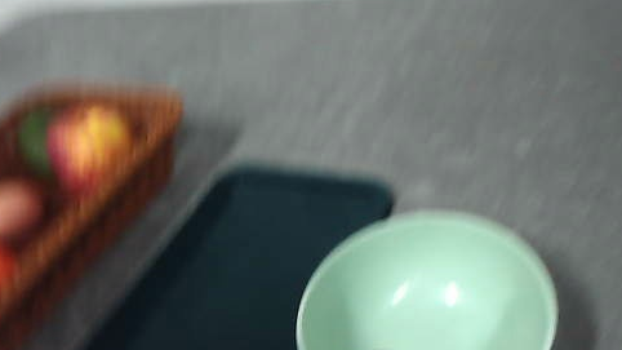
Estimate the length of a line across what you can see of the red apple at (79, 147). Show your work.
Physical span ~ 7.9 cm
Edge pixels: (55, 172), (116, 111)
Span in the image = sqrt((116 - 55)**2 + (172 - 111)**2) = 86 px
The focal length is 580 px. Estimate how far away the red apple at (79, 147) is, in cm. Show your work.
Distance from the camera = focal length * physical span / span in the image = 580 * 7.9 / 86 = 53.3 cm
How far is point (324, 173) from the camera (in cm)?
49.3
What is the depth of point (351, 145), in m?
0.517
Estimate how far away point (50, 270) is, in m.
0.416
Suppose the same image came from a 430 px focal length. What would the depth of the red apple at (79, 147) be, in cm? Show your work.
Distance from the camera = focal length * physical span / span in the image = 430 * 7.9 / 86 = 39.5 cm
